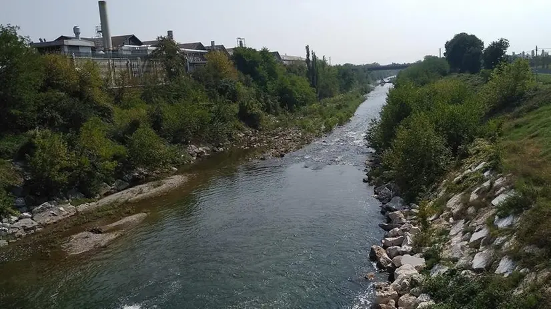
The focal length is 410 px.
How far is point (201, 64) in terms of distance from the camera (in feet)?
206

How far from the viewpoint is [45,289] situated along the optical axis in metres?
15.8

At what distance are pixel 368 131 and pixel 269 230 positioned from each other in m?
21.8

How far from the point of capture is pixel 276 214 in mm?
22625

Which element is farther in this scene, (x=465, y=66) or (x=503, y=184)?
(x=465, y=66)

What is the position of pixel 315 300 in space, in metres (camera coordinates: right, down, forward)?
(1.37, 4.98, 13.90)

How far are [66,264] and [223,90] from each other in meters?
39.2

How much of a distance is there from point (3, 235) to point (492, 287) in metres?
22.4

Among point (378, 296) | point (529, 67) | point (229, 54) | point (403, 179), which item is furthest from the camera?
point (229, 54)

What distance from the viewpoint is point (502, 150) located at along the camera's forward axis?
1852cm

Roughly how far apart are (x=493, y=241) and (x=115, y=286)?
532 inches

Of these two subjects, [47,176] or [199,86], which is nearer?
[47,176]

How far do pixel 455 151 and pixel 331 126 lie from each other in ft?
99.8

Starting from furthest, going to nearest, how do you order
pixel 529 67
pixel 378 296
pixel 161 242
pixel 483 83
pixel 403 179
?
pixel 483 83, pixel 529 67, pixel 403 179, pixel 161 242, pixel 378 296

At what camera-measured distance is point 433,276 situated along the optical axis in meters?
13.2

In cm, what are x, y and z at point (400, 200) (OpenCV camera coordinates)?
(685, 254, 2239)

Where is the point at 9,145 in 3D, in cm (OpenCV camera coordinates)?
(-1765, -60, 2712)

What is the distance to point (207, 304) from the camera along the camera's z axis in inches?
552

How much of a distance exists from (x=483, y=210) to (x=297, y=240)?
7895mm

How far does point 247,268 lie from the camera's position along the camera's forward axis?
643 inches

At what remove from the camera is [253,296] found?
47.0 ft

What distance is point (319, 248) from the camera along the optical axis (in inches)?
706

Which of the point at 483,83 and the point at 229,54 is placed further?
the point at 229,54
